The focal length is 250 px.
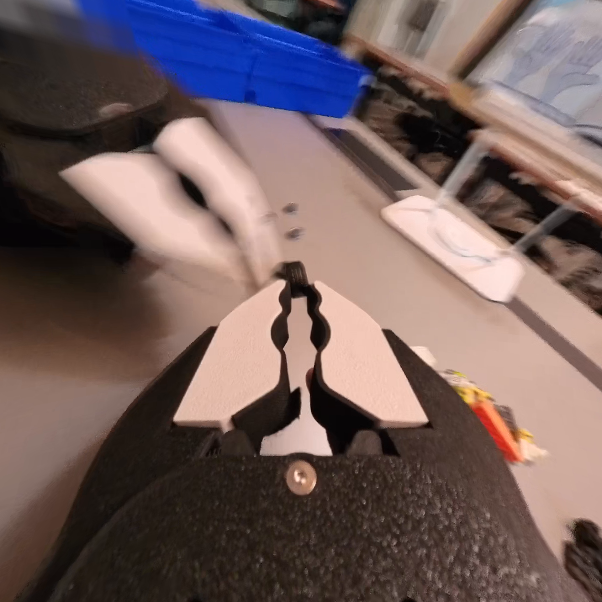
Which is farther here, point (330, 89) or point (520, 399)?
point (330, 89)

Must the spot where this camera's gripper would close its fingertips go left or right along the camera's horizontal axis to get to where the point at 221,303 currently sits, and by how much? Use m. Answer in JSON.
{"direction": "left", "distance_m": 0.073}

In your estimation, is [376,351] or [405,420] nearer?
[405,420]

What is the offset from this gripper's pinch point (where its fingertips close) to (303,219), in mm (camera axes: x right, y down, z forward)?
(4, -103, 205)

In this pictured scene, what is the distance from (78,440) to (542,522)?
1.089ft

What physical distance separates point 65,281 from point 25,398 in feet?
0.303

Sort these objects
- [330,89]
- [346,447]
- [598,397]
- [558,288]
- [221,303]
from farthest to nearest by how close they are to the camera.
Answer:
[330,89], [558,288], [598,397], [221,303], [346,447]

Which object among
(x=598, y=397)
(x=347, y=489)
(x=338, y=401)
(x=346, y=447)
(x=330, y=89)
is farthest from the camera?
(x=330, y=89)

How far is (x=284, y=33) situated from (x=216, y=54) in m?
0.313

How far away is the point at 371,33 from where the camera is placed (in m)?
4.060

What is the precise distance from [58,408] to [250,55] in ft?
2.004

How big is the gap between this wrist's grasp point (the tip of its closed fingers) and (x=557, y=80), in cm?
39.6

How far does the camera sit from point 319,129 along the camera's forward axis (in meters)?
0.585

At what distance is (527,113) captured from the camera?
0.292m

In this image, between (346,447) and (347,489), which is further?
(346,447)

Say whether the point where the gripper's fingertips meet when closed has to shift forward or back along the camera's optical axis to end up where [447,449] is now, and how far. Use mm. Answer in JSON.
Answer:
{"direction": "back", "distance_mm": 86}

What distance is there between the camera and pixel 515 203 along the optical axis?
120.78 inches

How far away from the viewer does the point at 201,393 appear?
70 mm

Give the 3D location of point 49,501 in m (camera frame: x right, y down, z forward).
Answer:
(-0.129, 0.103, 0.130)

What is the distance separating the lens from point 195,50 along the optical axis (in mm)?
426

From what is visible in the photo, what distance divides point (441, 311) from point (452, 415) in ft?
0.930

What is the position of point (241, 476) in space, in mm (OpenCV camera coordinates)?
(-12, 35, 50)

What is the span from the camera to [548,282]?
1.472ft

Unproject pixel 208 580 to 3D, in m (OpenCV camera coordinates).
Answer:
(-0.014, 0.042, 0.038)

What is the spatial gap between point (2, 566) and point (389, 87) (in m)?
2.366

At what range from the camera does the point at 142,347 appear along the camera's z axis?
18.9cm

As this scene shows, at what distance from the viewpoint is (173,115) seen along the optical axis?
132 millimetres
